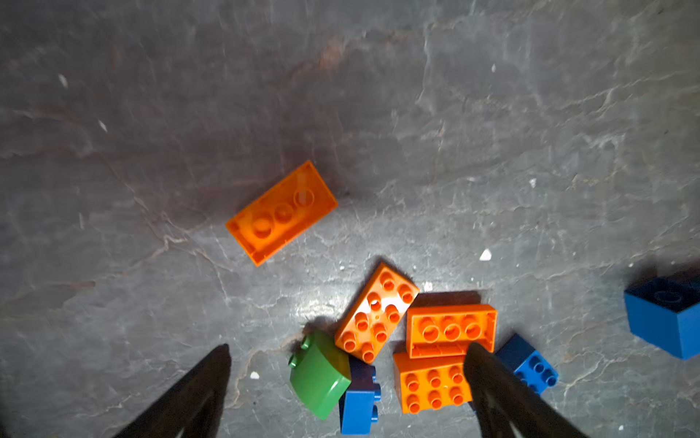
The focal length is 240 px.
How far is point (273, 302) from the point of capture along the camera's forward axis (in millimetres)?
175

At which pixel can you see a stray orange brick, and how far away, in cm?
(282,212), 15.3 cm

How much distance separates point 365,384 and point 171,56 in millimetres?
225

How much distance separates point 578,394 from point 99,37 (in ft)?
1.39

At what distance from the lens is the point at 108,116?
5.81 inches

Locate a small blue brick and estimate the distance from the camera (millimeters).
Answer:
(360, 402), 159 millimeters

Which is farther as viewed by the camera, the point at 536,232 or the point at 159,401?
the point at 536,232

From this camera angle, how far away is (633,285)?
20.1cm

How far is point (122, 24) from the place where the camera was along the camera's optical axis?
141mm

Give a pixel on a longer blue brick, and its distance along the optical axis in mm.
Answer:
(528, 366), 182 mm

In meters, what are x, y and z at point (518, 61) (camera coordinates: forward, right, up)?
(0.164, 0.114, 0.097)

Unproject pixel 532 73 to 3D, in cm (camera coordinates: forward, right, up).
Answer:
(16.7, 12.6, 9.1)

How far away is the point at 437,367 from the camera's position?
0.17 metres

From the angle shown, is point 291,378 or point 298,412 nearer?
point 291,378

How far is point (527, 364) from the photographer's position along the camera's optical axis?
18.2cm

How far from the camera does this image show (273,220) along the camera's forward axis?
6.05 inches

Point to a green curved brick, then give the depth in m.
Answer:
[320, 373], 0.156 m

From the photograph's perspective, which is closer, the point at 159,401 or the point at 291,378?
the point at 159,401

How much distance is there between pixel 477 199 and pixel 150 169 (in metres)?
0.22

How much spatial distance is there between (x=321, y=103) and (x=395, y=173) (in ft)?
0.21

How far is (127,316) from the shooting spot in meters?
0.17
